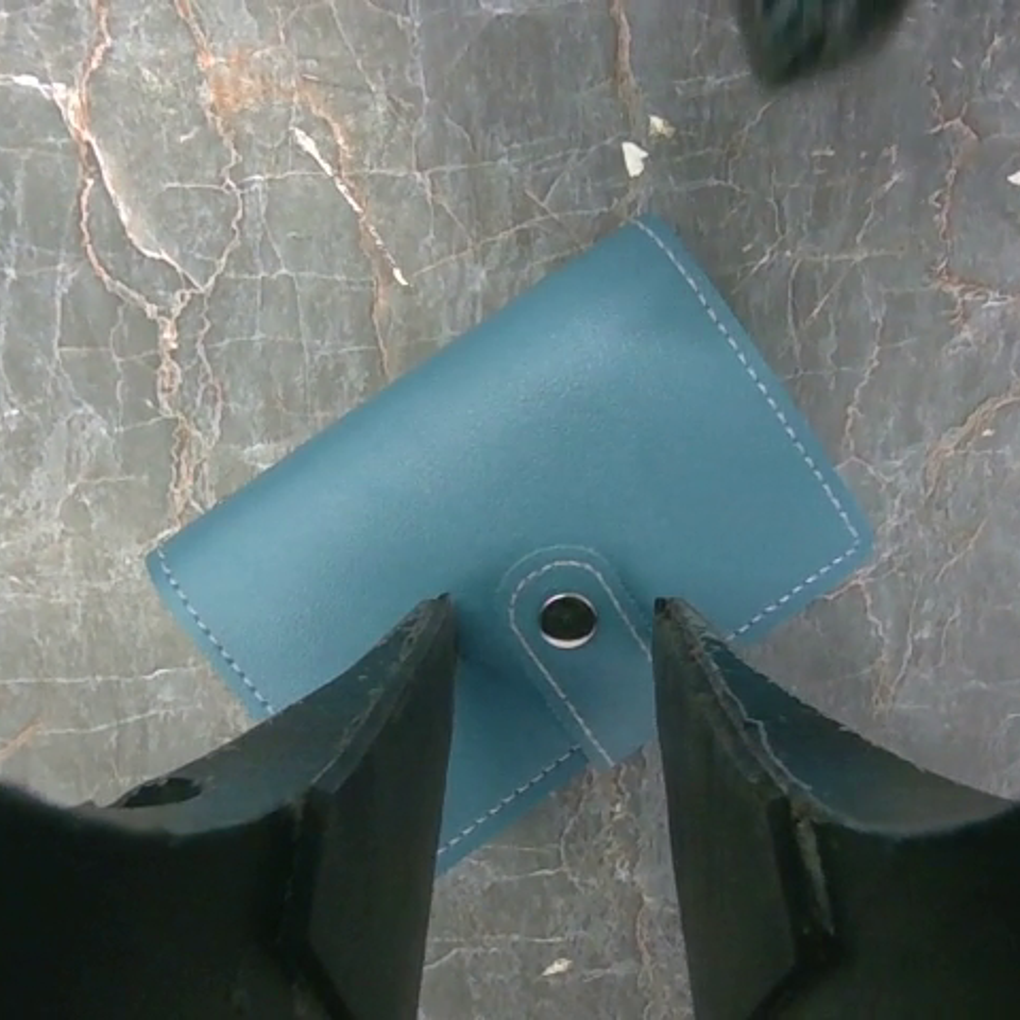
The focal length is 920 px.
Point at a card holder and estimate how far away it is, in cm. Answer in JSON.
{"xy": [583, 472], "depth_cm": 15.3}
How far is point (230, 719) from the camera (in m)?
0.174
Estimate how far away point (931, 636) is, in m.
0.193
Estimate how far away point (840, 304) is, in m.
0.181
